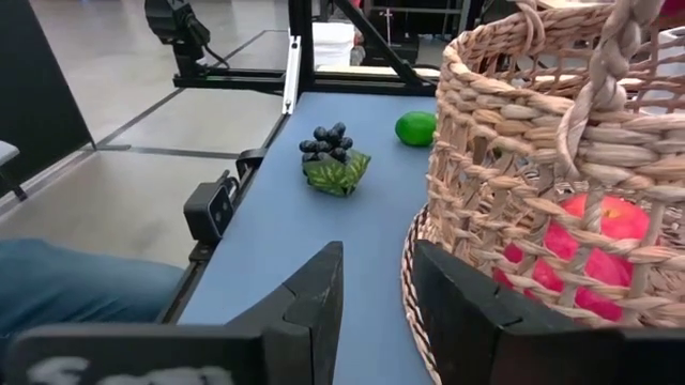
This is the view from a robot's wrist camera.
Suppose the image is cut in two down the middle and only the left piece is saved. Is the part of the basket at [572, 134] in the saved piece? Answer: no
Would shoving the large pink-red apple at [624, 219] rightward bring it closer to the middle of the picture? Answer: no
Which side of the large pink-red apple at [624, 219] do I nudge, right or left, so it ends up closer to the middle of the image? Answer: right
